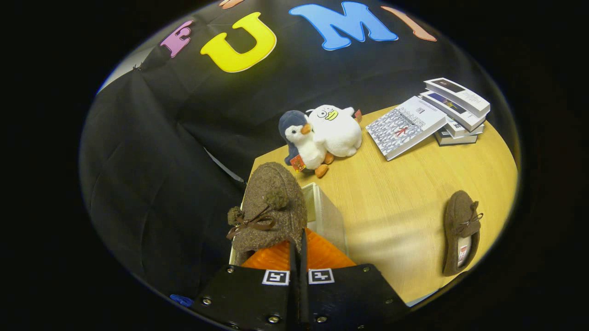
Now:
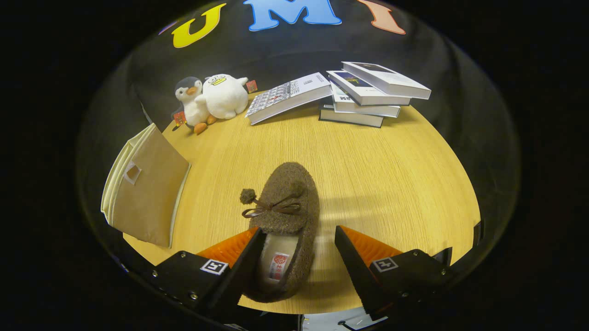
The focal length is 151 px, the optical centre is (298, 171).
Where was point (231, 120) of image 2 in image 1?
[353, 157]
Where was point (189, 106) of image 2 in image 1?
[305, 148]
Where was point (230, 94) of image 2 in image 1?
[353, 130]
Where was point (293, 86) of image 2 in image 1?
[409, 115]
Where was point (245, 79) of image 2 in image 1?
[351, 109]
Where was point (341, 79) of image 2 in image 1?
[442, 104]
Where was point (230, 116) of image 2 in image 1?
[352, 152]
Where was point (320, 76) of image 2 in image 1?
[424, 102]
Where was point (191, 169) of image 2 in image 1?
[346, 217]
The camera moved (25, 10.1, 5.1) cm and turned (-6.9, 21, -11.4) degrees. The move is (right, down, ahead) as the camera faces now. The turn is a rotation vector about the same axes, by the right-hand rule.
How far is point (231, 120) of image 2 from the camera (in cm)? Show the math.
Match in image 1: (353, 157)
Lens distortion: too large to triangulate
Depth ≈ 44.0 cm
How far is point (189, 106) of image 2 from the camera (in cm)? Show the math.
Match in image 1: (305, 148)
Lens distortion: too large to triangulate
Depth ≈ 35.8 cm
